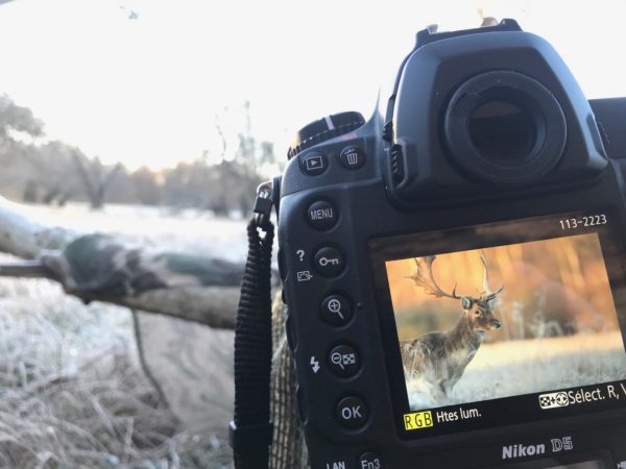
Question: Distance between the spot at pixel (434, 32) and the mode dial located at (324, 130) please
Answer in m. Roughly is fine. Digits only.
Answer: 0.04

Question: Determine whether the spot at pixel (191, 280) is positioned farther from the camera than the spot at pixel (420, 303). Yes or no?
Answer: Yes

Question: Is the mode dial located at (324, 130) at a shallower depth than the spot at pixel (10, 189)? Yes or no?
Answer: Yes

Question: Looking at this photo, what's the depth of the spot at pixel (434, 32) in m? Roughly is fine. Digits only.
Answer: 0.26

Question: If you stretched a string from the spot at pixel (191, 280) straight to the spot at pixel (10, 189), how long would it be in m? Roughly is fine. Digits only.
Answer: 0.09

